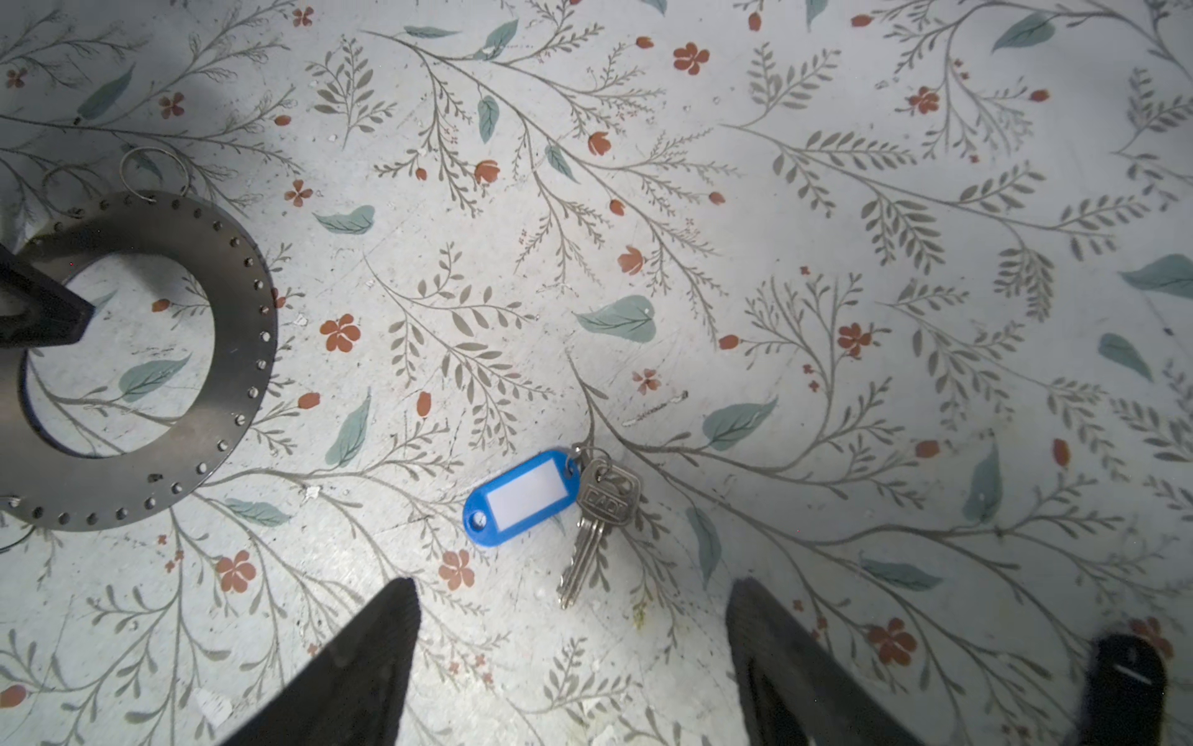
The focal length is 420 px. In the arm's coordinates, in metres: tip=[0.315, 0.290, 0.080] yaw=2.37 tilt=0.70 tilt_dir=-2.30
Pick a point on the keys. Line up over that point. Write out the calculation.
Keys: pixel (603, 505)
Where the gripper would land: (576, 547)
Offset right in the picture ≈ 0.011 m
Offset up in the picture ≈ 0.015 m
Picture right, in the arm's axes = (cos(yaw), sin(yaw)) = (cos(2.37), sin(2.37)) = (-0.717, 0.697)
Picture up, in the arm's axes = (-sin(yaw), cos(yaw)) = (-0.697, -0.717)
Move = offset right × picture right + offset up × picture up = 0.011 × (-0.717, 0.697) + 0.015 × (-0.697, -0.717) = (-0.018, -0.003) m
Goal = tip + move = (0.315, 0.290) + (-0.018, -0.003) = (0.297, 0.287) m
Length of the move = √((-0.018)² + (-0.003)²) = 0.018 m
Already lined up (within 0.02 m)? 0.018 < 0.02, so yes
